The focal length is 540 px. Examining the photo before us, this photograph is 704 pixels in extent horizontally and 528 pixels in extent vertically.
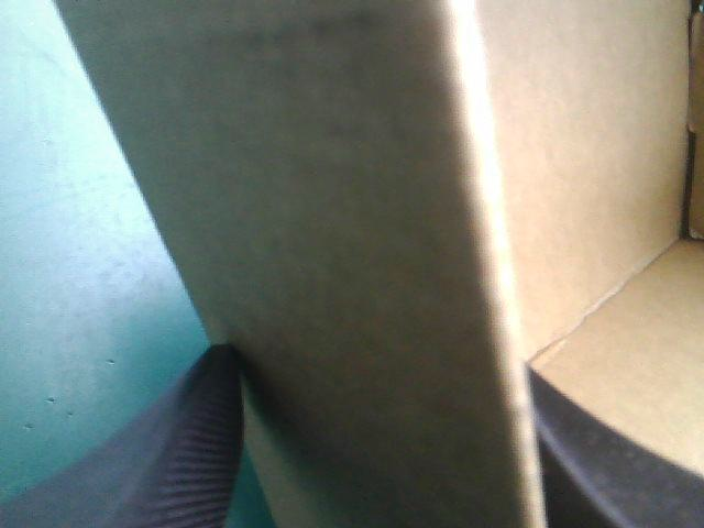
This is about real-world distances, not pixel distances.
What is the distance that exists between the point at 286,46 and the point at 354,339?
0.141 ft

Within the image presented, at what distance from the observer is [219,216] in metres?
0.096

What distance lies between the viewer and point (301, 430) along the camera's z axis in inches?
4.46

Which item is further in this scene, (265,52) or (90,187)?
(90,187)

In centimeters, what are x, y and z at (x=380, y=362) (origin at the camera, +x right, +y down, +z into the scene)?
(0.5, 1.9, 8.1)

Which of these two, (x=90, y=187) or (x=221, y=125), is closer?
(x=221, y=125)

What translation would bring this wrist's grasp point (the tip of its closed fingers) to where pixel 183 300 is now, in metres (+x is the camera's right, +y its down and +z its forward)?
(-0.091, 0.003, 0.177)

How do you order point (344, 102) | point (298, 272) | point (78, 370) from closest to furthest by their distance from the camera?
point (344, 102) < point (298, 272) < point (78, 370)

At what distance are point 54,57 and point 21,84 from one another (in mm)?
25

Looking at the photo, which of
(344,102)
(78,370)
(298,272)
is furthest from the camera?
(78,370)

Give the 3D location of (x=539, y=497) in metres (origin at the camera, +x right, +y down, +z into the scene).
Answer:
(0.027, 0.036, 0.076)

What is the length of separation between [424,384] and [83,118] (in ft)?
0.967

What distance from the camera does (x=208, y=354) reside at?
0.110 metres

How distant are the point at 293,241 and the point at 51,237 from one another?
0.245 meters

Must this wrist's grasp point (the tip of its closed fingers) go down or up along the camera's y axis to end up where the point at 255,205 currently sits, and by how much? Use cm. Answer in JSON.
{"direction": "up", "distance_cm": 3.7}

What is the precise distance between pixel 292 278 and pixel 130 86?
0.046 m

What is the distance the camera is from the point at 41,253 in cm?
27.6

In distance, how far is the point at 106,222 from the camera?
295 millimetres

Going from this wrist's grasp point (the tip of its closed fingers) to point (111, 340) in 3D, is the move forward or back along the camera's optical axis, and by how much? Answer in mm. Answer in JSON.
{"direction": "forward", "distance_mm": 157}

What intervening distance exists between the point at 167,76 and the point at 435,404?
0.213ft

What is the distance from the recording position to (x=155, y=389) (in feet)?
0.911

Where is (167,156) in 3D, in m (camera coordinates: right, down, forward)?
(-0.033, -0.015, 0.100)

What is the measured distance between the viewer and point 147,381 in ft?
0.910

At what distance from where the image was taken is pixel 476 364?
6.8cm

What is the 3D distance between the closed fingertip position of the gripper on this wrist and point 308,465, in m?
0.021

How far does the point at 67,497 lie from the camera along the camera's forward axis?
6.6cm
